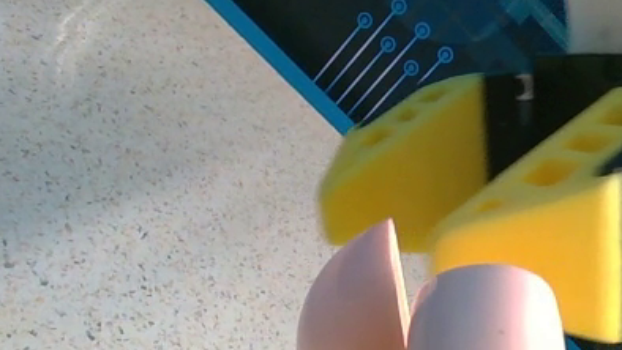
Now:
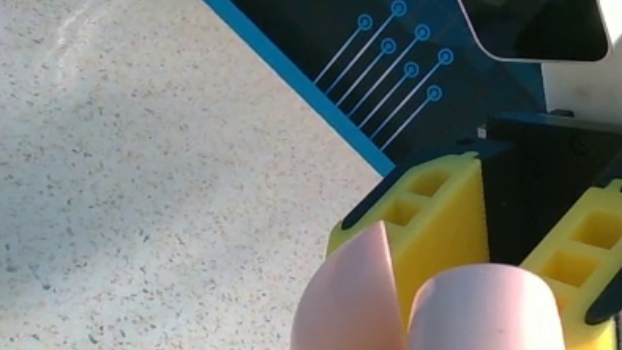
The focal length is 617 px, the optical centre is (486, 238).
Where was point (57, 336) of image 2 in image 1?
[55, 332]
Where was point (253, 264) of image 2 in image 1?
[252, 261]
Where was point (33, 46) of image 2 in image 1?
[32, 42]
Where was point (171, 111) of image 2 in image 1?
[170, 108]
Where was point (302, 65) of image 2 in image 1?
[301, 63]
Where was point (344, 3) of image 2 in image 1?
[344, 2]
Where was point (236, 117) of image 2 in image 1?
[235, 114]
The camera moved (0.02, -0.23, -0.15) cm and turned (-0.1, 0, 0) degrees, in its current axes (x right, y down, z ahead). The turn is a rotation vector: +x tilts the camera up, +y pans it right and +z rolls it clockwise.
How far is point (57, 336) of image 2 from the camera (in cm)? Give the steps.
Same point in image 1: (55, 332)
Lens distortion: too large to triangulate
Estimated depth ≈ 30.2 cm
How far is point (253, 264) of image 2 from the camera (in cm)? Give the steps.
Same point in image 1: (252, 261)
Lens distortion: small
Corrected for the turn = (252, 261) rotated by (0.1, 0, 0) degrees = (252, 260)
Disparity in y = 260 − 264 = -4 px, too small to triangulate
Estimated depth ≈ 43.9 cm
